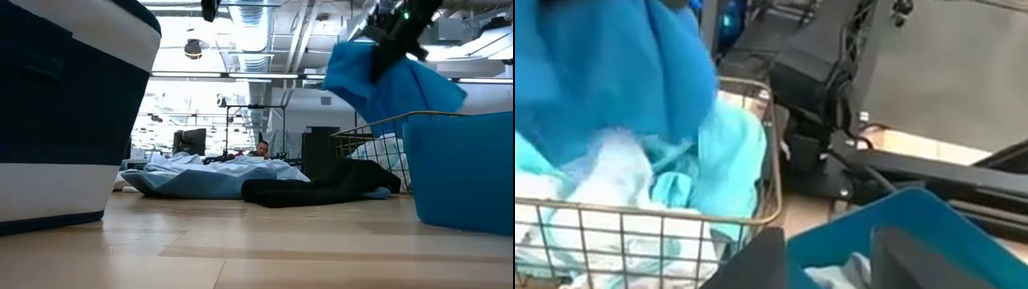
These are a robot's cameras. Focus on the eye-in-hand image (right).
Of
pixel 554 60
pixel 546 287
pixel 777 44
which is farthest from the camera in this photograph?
pixel 777 44

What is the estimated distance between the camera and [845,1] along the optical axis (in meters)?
0.53

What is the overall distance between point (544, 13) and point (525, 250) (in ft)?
0.61

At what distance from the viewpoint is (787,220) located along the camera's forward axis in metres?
0.58

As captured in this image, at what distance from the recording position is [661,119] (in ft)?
1.46

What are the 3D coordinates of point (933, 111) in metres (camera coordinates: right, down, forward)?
(0.789, -0.160, 2.663)

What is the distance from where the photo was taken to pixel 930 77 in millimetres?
2998

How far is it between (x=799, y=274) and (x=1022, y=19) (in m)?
4.17

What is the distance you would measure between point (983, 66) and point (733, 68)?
175.9cm

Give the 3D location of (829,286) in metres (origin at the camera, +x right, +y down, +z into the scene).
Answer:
(0.050, 0.121, 0.464)

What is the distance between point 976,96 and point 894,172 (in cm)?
248.0

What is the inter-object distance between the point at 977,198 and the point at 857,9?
23.8cm

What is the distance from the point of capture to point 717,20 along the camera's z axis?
1.93 m

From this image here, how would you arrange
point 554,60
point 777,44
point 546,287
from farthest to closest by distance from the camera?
point 777,44 → point 546,287 → point 554,60

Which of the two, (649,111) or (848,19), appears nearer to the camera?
(649,111)

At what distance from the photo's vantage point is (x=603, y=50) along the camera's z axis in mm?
392

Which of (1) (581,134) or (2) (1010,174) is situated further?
(2) (1010,174)

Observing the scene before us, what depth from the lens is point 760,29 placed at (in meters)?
2.48

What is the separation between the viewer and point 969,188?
0.55 metres

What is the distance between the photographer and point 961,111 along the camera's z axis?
106.13 inches

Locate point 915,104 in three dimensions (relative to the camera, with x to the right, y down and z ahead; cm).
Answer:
(70.8, -19.6, 270.5)

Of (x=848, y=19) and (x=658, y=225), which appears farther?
(x=848, y=19)

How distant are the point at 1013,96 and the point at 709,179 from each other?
2816 millimetres
